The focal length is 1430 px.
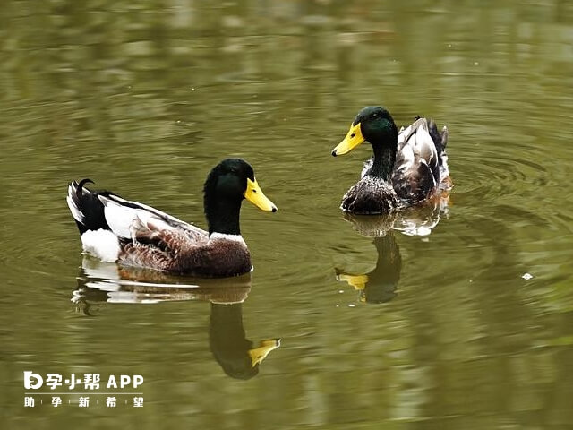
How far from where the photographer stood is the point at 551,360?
920cm

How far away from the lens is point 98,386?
9008 millimetres

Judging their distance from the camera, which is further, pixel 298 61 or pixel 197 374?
pixel 298 61

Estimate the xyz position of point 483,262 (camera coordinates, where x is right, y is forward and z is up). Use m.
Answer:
(1.53, 11.10, -0.37)

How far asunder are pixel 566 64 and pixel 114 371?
958cm

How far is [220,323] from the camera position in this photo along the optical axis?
400 inches

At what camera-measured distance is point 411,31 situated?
1880 cm

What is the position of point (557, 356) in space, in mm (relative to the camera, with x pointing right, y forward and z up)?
(1755, 9258, -914)

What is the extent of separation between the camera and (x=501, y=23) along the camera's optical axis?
62.7 ft

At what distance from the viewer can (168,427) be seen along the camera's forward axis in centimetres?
845

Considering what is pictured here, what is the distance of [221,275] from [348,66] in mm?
6657

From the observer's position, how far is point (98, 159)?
14289 mm

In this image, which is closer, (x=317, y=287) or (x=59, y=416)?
(x=59, y=416)

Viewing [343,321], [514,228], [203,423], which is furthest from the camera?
[514,228]

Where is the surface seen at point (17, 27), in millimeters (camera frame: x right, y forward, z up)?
(-3699, 19641, 2579)

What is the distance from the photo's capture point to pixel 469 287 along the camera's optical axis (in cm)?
1051

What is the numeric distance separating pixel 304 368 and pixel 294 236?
9.80 ft

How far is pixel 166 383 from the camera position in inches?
353

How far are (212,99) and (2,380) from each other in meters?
7.49

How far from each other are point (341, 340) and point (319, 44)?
9.30m

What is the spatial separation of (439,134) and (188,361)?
19.6ft

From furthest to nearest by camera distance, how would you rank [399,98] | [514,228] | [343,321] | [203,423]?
[399,98] → [514,228] → [343,321] → [203,423]

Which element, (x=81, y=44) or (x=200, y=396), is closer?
(x=200, y=396)
